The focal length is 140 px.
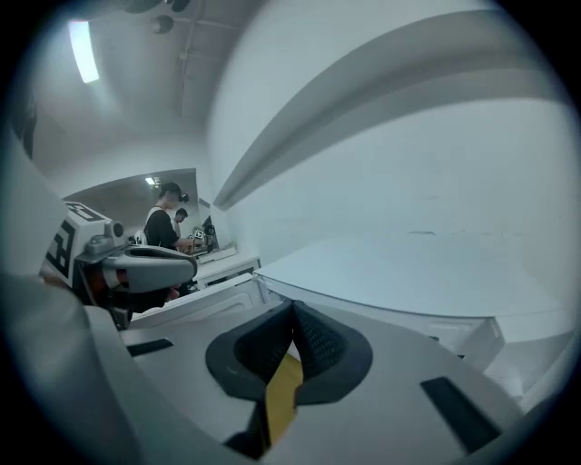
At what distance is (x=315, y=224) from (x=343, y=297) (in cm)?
51.8

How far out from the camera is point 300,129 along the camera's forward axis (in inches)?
22.57

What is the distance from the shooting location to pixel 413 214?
331 millimetres

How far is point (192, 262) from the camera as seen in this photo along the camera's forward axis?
0.149 meters

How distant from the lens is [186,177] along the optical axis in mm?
1882

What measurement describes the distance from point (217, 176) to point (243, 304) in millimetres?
1519

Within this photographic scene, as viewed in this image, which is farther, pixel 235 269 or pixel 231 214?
pixel 231 214

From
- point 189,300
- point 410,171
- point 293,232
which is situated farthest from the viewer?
point 293,232

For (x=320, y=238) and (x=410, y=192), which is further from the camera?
(x=320, y=238)

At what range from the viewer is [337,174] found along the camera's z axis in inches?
19.68

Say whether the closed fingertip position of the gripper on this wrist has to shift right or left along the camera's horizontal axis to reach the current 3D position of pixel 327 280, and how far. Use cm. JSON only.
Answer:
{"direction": "right", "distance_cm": 5.8}

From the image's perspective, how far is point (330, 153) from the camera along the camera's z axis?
19.51 inches

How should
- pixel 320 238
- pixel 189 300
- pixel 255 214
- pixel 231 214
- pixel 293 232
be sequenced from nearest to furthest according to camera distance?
1. pixel 189 300
2. pixel 320 238
3. pixel 293 232
4. pixel 255 214
5. pixel 231 214

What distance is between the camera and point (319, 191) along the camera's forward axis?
58.7 cm

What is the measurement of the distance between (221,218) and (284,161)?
1842 mm

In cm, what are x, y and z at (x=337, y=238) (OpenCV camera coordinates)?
(18.9, 3.6, 56.5)

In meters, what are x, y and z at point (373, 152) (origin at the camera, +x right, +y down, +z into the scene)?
(0.264, -0.253, 0.375)

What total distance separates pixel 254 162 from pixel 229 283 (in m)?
0.846

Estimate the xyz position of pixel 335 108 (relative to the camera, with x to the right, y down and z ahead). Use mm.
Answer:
(167, -471, 419)

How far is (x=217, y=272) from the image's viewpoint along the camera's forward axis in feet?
3.515

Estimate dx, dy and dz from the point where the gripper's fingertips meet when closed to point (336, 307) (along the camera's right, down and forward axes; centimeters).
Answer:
(6.1, 4.2, 4.5)

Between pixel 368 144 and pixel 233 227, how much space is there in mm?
1787

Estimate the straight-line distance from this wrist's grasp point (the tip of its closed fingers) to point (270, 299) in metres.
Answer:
0.196

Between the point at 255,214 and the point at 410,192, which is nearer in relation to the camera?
the point at 410,192

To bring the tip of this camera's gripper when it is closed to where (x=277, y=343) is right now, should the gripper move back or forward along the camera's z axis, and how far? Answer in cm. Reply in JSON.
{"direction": "back", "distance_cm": 2.7}

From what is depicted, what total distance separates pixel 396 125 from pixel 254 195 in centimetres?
100.2

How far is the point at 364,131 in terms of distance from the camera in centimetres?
37.4
